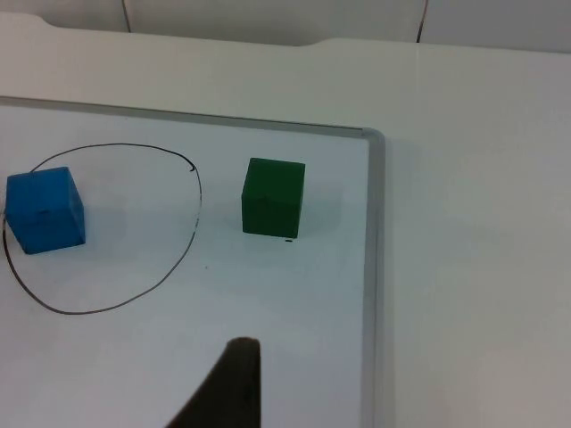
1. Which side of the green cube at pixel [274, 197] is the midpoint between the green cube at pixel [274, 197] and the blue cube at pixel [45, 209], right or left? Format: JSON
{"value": "left"}
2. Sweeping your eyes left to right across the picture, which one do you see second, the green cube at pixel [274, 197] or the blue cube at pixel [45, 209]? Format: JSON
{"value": "the green cube"}
